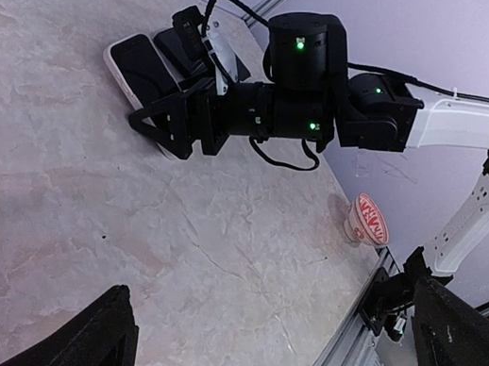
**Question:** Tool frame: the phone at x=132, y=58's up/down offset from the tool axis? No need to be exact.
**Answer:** 17 millimetres up

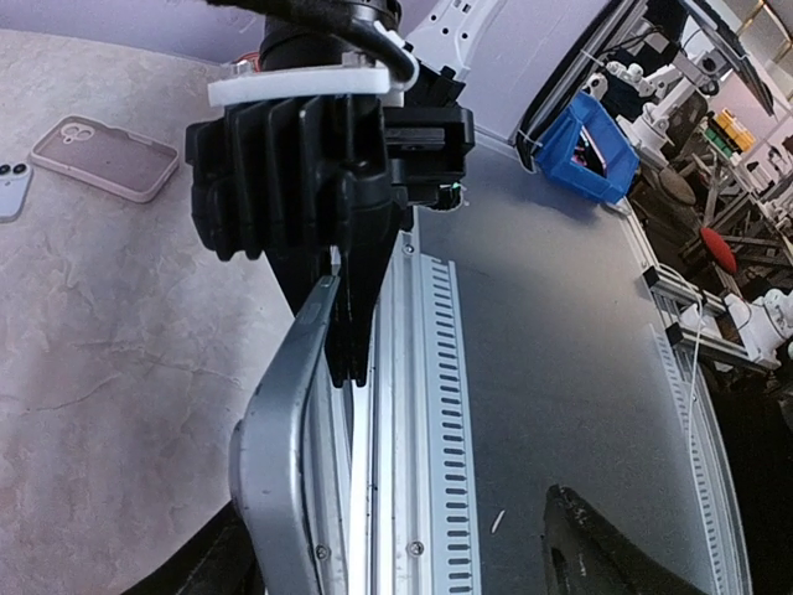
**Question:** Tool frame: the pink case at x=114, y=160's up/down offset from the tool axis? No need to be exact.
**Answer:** 54 millimetres up

